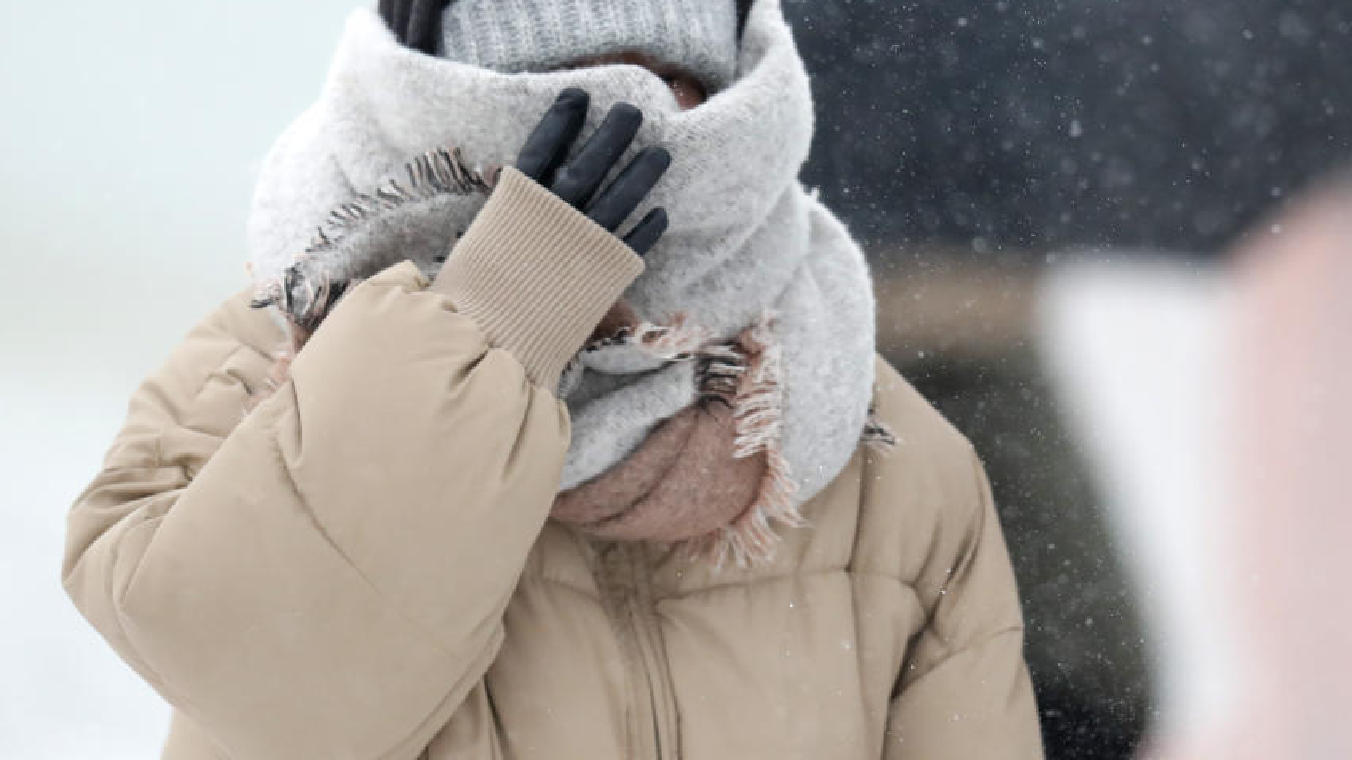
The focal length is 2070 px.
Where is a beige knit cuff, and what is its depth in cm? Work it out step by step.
Location: (535, 275)
Edges: (492, 192), (577, 350)
Size in pixels = sqrt((577 - 492)**2 + (350 - 192)**2) = 179 px
True size ~ 9.7 cm
Depth = focal length * true size / size in pixels = 2070 * 9.7 / 179 = 112.2 cm
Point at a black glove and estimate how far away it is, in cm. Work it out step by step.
Location: (596, 165)
Edges: (545, 114), (664, 230)
Size in pixels = sqrt((664 - 545)**2 + (230 - 114)**2) = 166 px
True size ~ 9.2 cm
Depth = focal length * true size / size in pixels = 2070 * 9.2 / 166 = 114.7 cm
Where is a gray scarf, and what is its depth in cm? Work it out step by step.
Location: (688, 283)
Edges: (286, 130), (870, 326)
Size in pixels = sqrt((870 - 286)**2 + (326 - 130)**2) = 616 px
True size ~ 36.5 cm
Depth = focal length * true size / size in pixels = 2070 * 36.5 / 616 = 122.7 cm
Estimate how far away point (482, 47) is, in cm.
119.3
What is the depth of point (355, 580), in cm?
108.1
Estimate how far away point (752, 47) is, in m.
1.254
